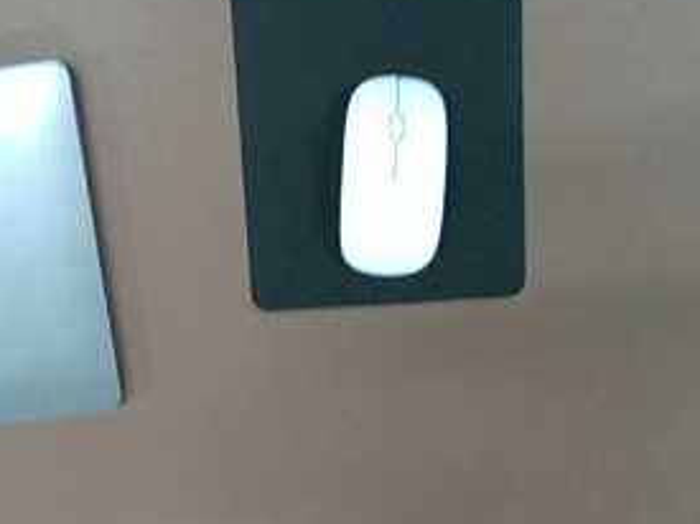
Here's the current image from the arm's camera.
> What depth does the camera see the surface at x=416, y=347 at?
24.2 inches from the camera.
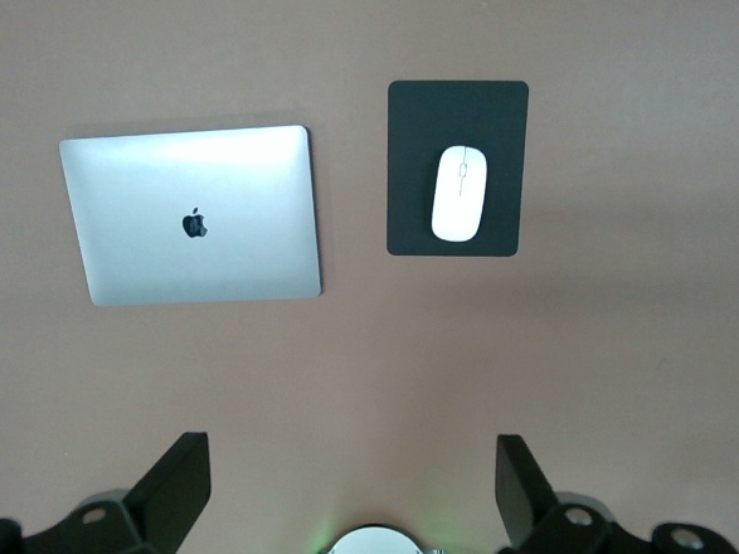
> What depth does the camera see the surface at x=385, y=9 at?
21.7 inches from the camera.
